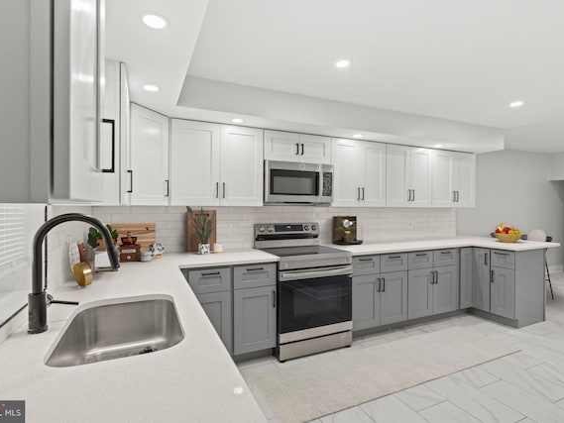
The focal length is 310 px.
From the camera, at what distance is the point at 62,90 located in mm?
330

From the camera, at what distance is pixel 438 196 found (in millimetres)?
4286

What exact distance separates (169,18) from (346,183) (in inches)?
102

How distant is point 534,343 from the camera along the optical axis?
324cm

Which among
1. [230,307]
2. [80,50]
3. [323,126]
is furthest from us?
[323,126]

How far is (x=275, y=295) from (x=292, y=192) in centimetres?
108

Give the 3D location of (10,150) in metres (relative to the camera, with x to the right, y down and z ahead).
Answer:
(-0.28, -0.06, 0.30)

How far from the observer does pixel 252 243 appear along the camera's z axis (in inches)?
134

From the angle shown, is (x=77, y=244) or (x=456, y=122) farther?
(x=456, y=122)

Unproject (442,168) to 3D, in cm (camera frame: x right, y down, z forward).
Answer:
(223, -59, 432)

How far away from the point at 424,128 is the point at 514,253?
178cm

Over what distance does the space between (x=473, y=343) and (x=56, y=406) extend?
3640 millimetres

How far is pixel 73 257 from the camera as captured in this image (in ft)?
6.13

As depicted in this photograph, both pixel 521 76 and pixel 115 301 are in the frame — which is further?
pixel 521 76

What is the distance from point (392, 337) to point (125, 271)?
277 centimetres

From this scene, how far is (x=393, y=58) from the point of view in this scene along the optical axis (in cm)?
234

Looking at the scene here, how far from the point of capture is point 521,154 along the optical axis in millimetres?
5993

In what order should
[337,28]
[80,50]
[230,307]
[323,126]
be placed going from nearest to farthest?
[80,50]
[337,28]
[230,307]
[323,126]

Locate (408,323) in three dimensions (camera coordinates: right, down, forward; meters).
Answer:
(1.50, 1.33, 3.66)

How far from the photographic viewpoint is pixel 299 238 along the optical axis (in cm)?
357

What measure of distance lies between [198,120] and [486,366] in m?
3.42

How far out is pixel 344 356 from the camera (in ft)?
9.50

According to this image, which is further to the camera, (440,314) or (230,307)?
(440,314)
